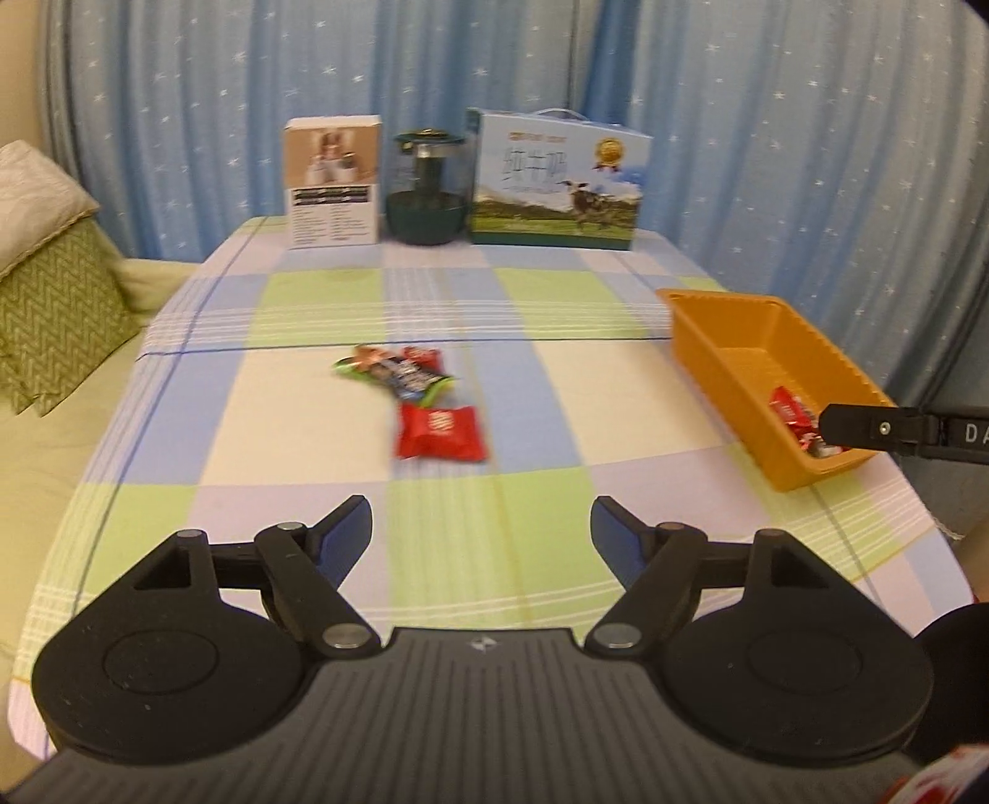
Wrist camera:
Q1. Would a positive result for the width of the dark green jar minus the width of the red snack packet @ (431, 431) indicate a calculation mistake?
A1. no

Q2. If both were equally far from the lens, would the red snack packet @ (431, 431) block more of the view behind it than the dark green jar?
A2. no

